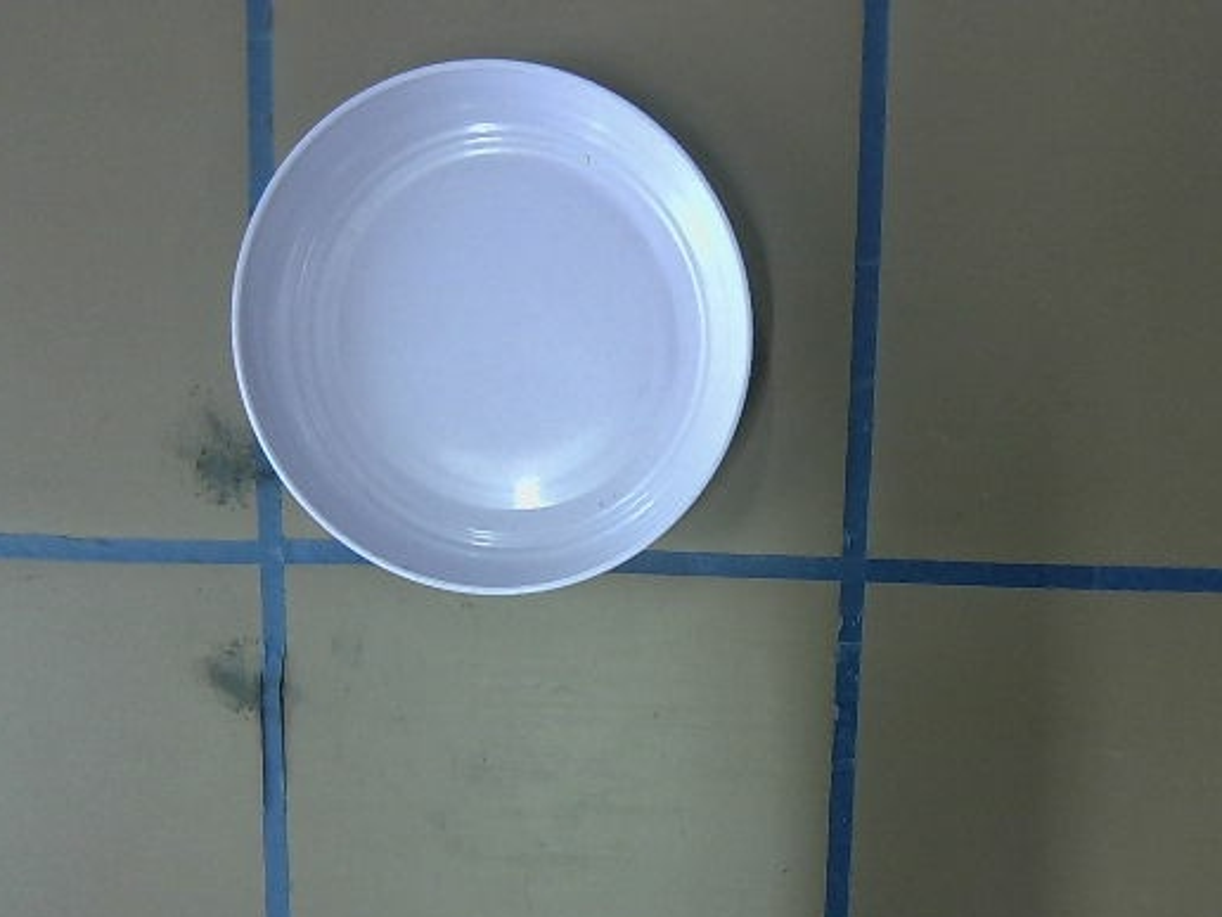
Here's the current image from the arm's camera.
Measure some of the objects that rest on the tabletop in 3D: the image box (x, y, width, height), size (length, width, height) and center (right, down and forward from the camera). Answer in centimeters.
1. white plate: [232, 59, 519, 533]; [19.3, 19.1, 2.3]; [-4.2, -4.7, 44.1] cm

